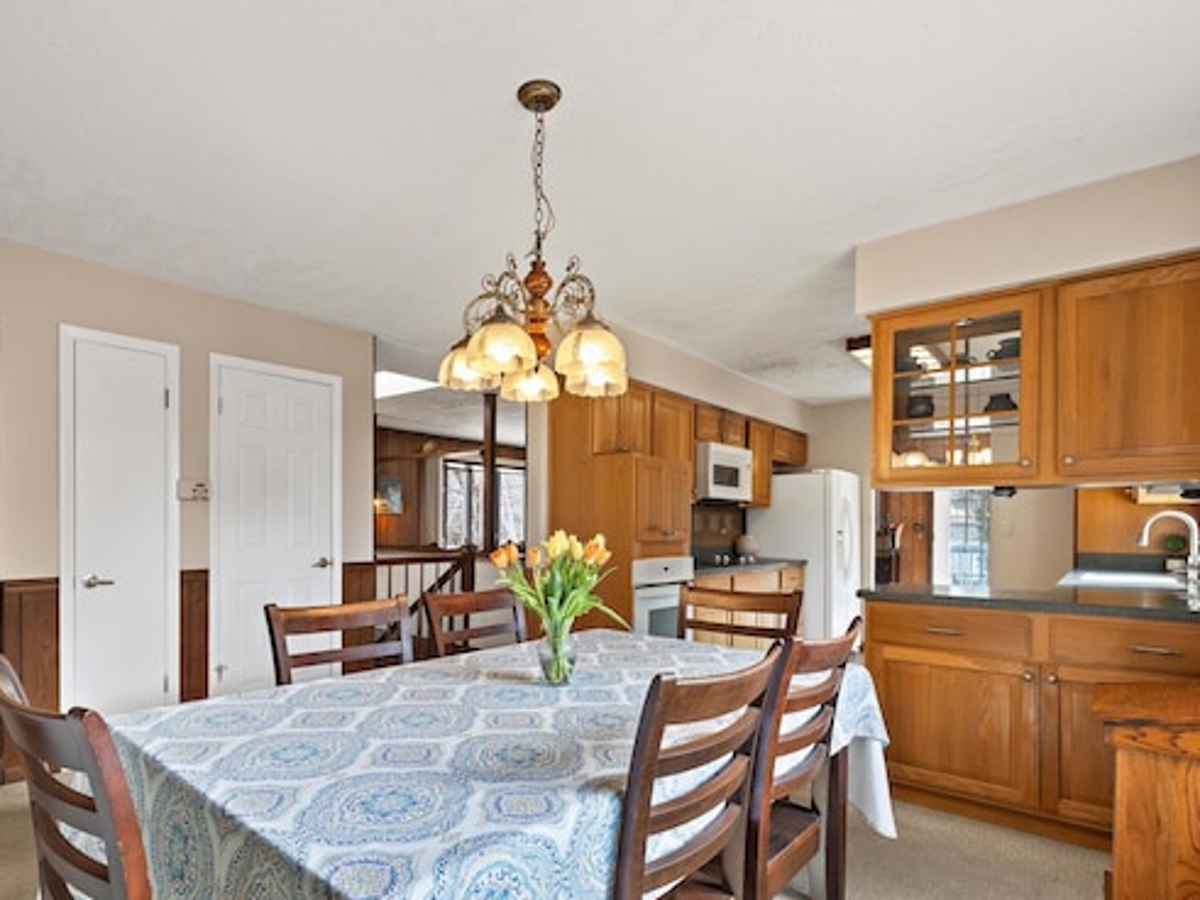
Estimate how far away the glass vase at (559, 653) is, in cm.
184.8
